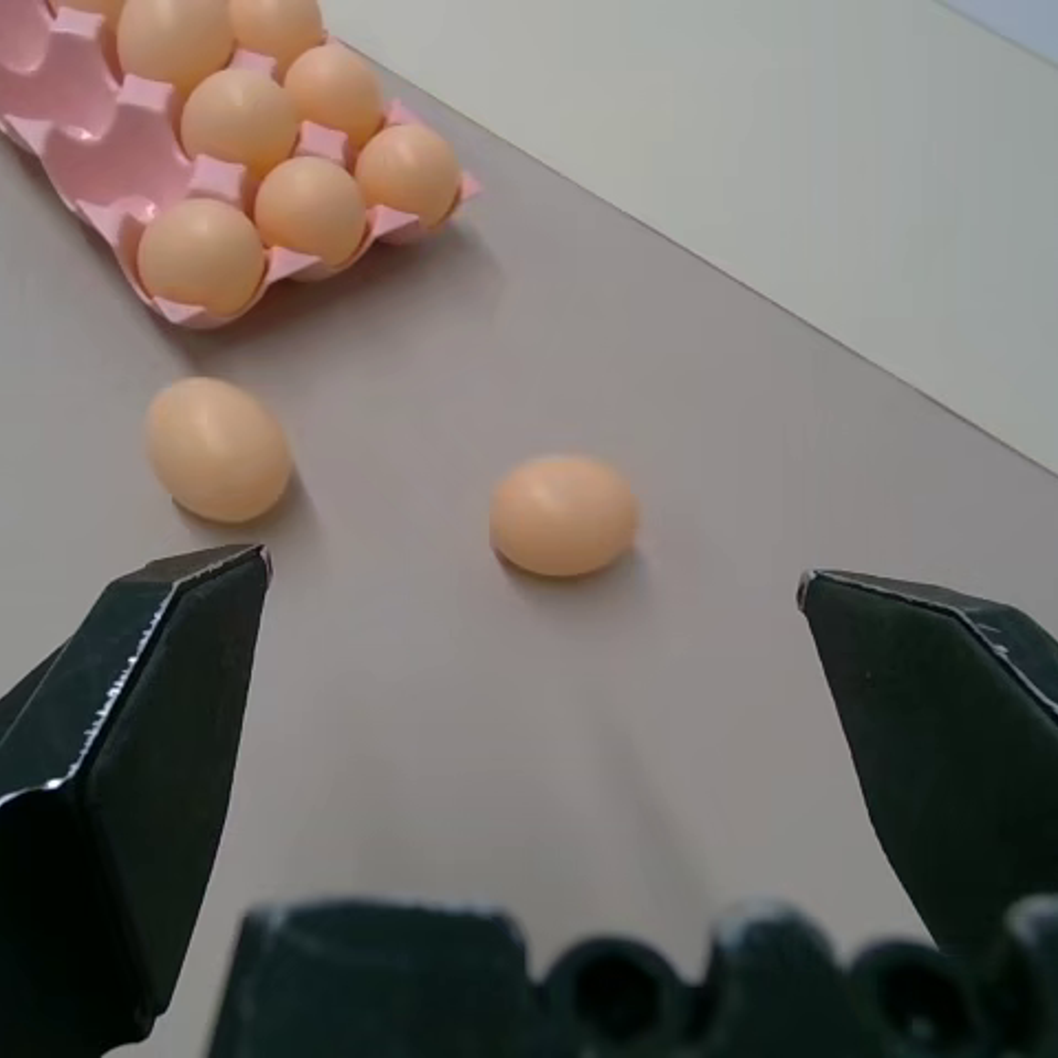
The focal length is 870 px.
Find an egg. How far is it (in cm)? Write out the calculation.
Location: (565, 516)
Edges: (492, 516), (638, 516)
Size in pixels = 638 - 492 = 146 px
Real size ~ 4.6 cm
Depth = focal length * real size / size in pixels = 870 * 4.6 / 146 = 27.4 cm
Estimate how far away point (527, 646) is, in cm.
27.4
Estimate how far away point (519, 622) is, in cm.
27.8
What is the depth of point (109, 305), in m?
0.32
